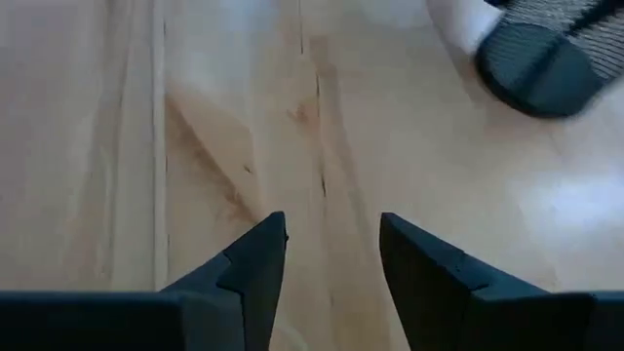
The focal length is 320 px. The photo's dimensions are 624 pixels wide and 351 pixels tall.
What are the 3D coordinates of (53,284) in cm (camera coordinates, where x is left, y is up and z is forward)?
(11.4, -4.9, 14.0)

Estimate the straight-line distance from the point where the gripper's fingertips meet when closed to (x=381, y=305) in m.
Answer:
0.06

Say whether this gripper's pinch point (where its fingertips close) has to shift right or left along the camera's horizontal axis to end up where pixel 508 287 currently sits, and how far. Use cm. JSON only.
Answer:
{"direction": "right", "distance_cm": 2.7}

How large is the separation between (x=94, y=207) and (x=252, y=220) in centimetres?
7.8

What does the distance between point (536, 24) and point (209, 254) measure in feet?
0.85

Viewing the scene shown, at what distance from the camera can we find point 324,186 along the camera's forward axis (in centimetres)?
16.9

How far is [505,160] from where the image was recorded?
18.4 cm

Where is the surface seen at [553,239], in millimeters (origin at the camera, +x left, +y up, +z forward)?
(-128, -35, 166)

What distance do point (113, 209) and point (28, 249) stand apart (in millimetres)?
39

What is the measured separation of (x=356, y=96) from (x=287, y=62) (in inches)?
1.92

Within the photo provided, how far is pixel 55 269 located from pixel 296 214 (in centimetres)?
11.3

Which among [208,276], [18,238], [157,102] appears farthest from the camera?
[157,102]

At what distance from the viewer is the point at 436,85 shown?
0.20 metres

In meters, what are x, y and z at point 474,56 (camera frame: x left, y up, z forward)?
(-0.112, 0.080, 0.215)

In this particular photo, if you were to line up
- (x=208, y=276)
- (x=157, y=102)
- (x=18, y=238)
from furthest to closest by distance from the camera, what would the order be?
(x=157, y=102) → (x=18, y=238) → (x=208, y=276)

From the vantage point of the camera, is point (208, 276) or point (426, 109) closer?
point (208, 276)

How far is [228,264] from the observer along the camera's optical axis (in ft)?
0.23

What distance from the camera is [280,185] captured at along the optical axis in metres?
0.17

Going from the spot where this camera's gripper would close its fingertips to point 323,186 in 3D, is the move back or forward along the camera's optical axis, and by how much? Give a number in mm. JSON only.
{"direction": "forward", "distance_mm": 59}

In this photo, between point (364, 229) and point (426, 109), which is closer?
point (364, 229)

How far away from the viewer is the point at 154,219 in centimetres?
15.5

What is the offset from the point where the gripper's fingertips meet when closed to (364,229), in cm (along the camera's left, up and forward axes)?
(-1.7, -1.0, 5.1)

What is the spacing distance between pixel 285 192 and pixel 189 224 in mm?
50

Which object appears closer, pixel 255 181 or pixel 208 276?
pixel 208 276

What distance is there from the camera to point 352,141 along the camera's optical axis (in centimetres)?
18.1

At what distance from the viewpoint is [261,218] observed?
0.521 feet

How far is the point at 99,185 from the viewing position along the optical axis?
6.28 inches
